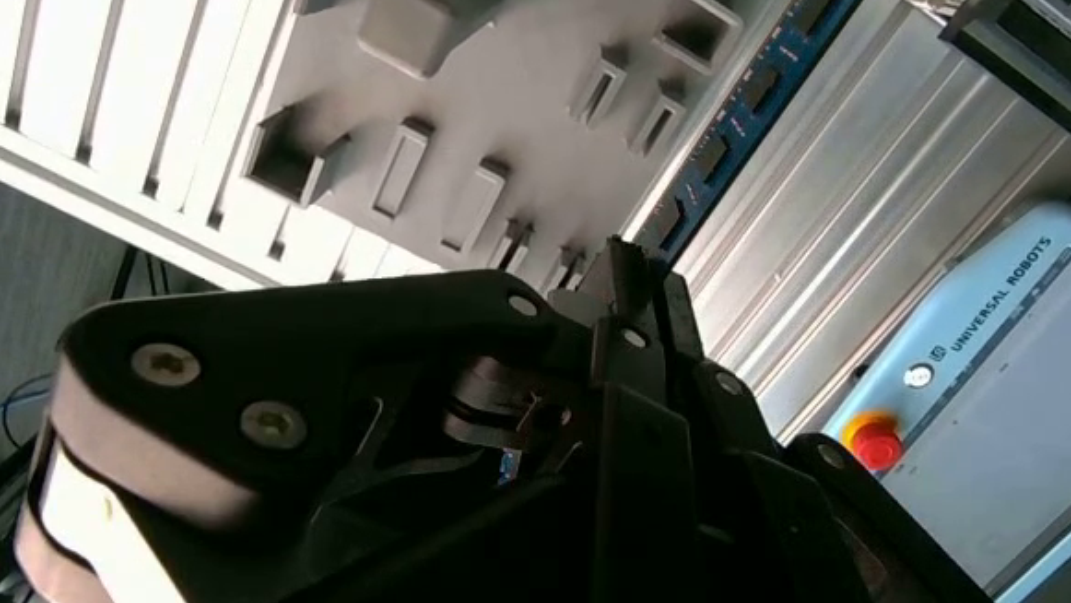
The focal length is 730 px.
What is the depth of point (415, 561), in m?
0.071
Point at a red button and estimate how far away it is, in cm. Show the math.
Position in the image: (876, 445)
Opposite edges: (864, 425), (889, 468)
Size in pixels = sqrt((889 - 864)**2 + (468 - 425)**2) = 50 px
Physical size ~ 3.1 cm
Depth = focal length * physical size / size in pixels = 730 * 3.1 / 50 = 45.3 cm
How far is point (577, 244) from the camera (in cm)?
44.2
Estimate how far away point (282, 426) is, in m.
0.078
